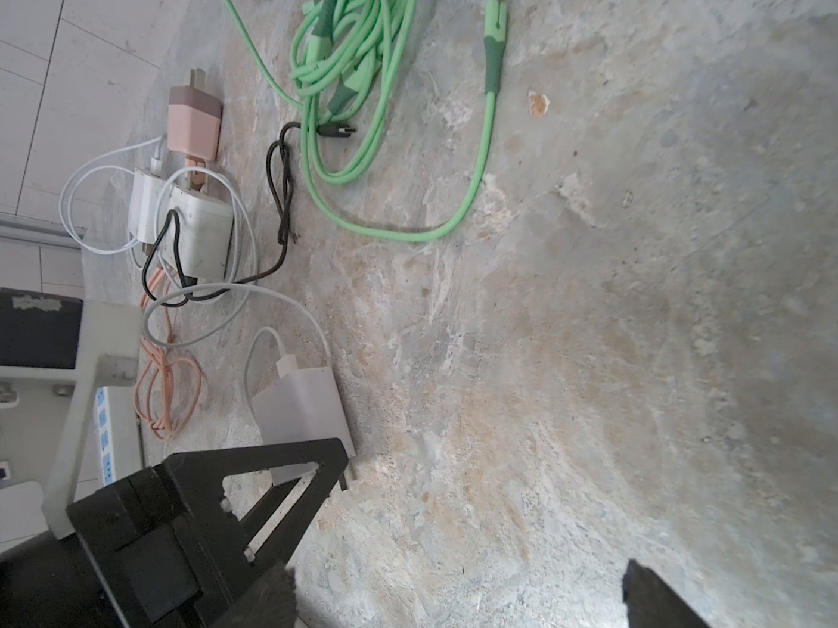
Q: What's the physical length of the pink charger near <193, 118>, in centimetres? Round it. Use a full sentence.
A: The span of the pink charger near <193, 118> along its longest direction is 7 cm.
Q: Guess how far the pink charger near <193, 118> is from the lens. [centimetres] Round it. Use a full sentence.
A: In this image, the depth of the pink charger near <193, 118> is roughly 31 cm.
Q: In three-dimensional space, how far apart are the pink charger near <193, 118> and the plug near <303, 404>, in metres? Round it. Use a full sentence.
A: A straight line from the pink charger near <193, 118> to the plug near <303, 404> would be 0.26 m long.
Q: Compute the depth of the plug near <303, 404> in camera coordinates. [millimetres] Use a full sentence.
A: The plug near <303, 404> appears at a camera distance of 218 mm.
